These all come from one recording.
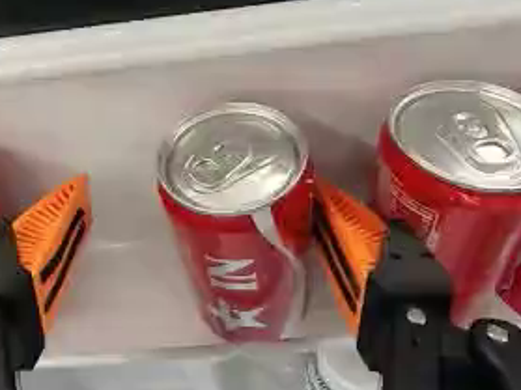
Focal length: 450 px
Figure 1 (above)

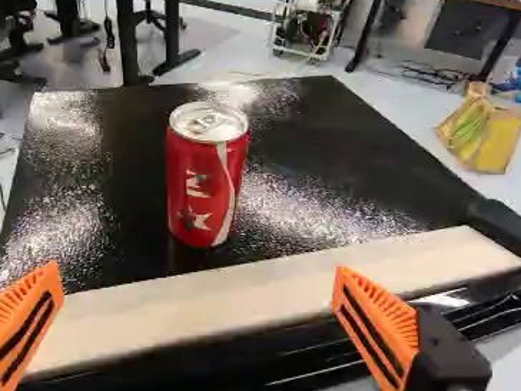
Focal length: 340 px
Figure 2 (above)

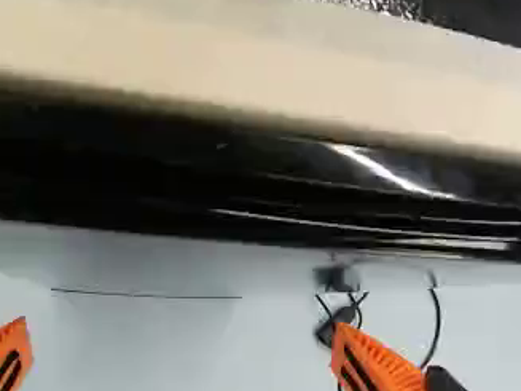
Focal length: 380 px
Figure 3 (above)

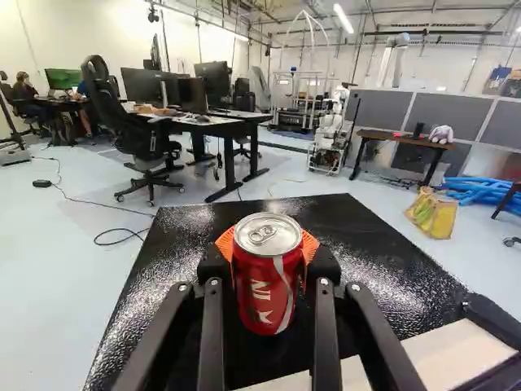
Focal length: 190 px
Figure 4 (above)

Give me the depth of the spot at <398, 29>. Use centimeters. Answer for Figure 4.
540.3 cm
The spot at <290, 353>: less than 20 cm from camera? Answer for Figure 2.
No
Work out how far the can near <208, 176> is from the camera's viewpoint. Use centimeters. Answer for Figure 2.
23.8 cm
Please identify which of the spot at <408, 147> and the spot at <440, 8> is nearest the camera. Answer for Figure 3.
The spot at <408, 147>
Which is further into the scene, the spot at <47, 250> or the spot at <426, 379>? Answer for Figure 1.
The spot at <47, 250>
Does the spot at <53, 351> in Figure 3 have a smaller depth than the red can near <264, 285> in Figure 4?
No
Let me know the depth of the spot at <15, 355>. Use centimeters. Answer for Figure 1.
12.2 cm
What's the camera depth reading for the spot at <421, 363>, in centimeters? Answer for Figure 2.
12.5 cm
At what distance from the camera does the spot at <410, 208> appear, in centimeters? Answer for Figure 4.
204.4 cm
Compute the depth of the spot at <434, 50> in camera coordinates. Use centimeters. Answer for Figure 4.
538.4 cm
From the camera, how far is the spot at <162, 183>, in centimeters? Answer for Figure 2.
33.1 cm
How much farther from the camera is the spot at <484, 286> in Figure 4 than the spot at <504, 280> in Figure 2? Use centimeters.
94.0 cm
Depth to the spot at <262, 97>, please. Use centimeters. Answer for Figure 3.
14.2 cm
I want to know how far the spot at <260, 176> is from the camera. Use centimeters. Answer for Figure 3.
14.1 cm
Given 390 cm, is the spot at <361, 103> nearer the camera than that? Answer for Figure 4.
Yes
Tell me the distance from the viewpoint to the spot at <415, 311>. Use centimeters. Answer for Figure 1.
13.6 cm
